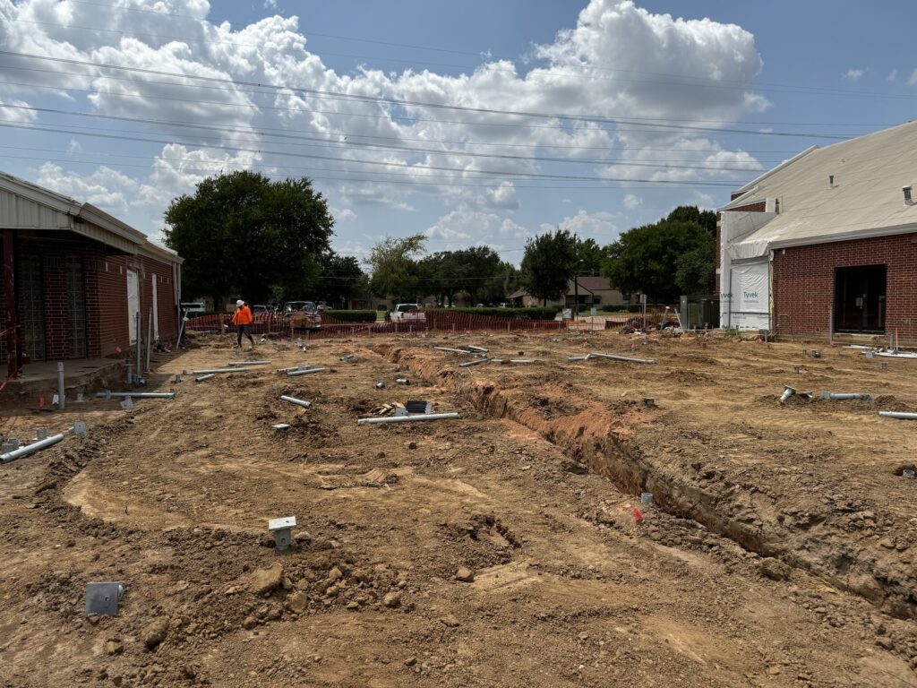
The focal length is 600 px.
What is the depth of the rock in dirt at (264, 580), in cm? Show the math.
Edges: (248, 587), (283, 573)
True size ≈ 23.1 cm
Size in pixels = √((283 - 248)² + (587 - 573)²) = 38 px
Distance from the camera = focal length × true size / size in pixels = 600 × 23.1 / 38 = 364.7 cm
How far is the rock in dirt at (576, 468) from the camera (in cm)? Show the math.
Edges: (560, 463), (588, 471)
True size ≈ 32.8 cm
Size in pixels = √((588 - 560)² + (471 - 463)²) = 29 px
Distance from the camera = focal length × true size / size in pixels = 600 × 32.8 / 29 = 678.6 cm
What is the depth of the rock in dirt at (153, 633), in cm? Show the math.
Edges: (168, 621), (143, 646)
True size ≈ 18.6 cm
Size in pixels = √((168 - 143)² + (646 - 621)²) = 35 px
Distance from the camera = focal length × true size / size in pixels = 600 × 18.6 / 35 = 318.9 cm
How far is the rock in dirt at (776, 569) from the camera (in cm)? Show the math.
Edges: (758, 564), (790, 575)
True size ≈ 24.3 cm
Size in pixels = √((790 - 758)² + (575 - 564)²) = 34 px
Distance from the camera = focal length × true size / size in pixels = 600 × 24.3 / 34 = 428.8 cm
